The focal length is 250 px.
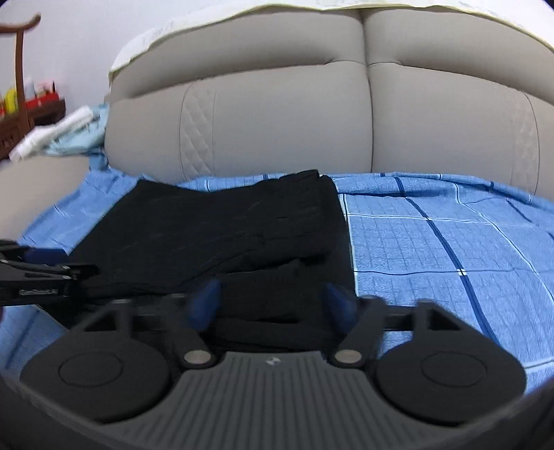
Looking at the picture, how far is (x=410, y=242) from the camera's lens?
0.23 m

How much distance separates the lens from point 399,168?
39.7cm

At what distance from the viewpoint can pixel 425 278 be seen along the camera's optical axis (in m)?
0.18

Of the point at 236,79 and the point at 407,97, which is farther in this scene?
the point at 236,79

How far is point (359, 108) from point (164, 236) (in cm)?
37.6

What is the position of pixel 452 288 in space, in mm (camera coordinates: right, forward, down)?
(143, 164, 55)

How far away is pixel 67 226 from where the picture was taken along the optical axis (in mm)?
338

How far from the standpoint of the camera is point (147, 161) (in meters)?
0.51

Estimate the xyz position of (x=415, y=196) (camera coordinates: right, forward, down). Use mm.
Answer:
(224, 360, -36)

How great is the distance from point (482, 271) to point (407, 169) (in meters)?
0.26

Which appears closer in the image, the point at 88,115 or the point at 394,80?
the point at 394,80

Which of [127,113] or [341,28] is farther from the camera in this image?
[127,113]

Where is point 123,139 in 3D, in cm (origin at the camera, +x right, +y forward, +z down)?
(-37.3, 53.6, -19.7)

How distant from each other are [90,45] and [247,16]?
1000mm

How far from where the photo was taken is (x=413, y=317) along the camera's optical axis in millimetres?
73

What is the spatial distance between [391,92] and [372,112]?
0.05m

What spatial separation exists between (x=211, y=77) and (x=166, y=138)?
0.16 m

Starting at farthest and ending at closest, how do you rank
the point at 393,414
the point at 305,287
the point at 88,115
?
the point at 88,115 → the point at 305,287 → the point at 393,414

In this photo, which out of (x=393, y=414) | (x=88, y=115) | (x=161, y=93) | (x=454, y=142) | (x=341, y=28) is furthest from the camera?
(x=88, y=115)

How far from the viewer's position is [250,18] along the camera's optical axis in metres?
0.41

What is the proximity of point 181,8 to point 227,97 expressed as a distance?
24.60 inches

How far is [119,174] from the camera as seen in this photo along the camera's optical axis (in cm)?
53.2

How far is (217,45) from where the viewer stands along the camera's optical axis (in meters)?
0.44
